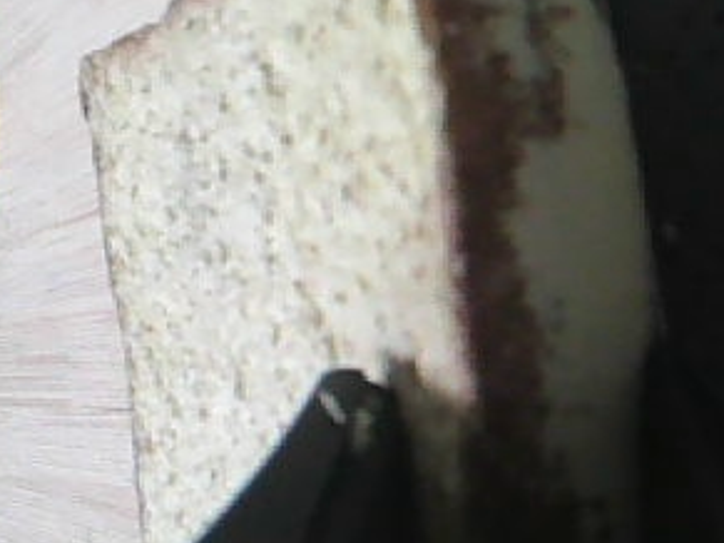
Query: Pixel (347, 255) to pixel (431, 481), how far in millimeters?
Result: Around 24 millimeters
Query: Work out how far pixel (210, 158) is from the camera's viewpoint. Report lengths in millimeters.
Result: Around 154 millimeters
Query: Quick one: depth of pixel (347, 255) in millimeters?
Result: Around 117 millimeters
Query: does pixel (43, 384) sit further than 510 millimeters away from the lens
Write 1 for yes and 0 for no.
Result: 0
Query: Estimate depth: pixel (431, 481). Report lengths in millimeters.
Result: Around 103 millimeters
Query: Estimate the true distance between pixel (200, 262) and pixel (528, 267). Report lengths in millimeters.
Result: Around 72 millimeters
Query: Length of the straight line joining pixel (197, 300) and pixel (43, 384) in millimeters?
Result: Around 192 millimeters
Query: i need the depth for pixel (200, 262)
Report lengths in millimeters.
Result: Around 161 millimeters
